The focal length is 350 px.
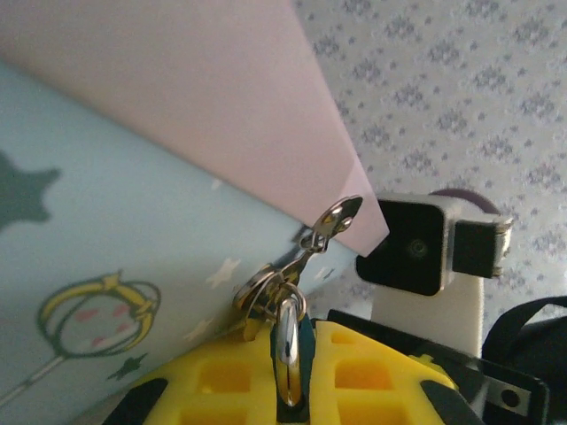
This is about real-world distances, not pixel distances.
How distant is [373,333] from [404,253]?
41 millimetres

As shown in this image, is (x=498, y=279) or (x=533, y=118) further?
(x=498, y=279)

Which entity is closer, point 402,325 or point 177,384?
point 177,384

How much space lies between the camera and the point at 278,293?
0.261ft

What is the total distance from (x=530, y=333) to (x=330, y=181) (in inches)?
7.25

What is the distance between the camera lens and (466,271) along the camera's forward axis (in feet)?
0.477

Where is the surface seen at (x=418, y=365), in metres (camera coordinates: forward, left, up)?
(0.067, -0.026, -0.030)

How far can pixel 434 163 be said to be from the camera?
0.616m

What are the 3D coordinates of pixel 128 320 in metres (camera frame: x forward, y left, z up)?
(0.057, 0.026, -0.018)

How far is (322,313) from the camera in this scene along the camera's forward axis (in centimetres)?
70.6

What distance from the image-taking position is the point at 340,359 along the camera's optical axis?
69 millimetres

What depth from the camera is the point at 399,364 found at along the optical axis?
6.9 cm

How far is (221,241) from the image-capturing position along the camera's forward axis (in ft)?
0.201

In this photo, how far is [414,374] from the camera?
0.211ft

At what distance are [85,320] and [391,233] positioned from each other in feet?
0.432

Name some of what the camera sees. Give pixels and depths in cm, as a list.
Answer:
- hasp (335, 219): 8.1 cm
- tin (105, 239): 4.6 cm

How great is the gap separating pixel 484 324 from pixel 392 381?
70.4 centimetres
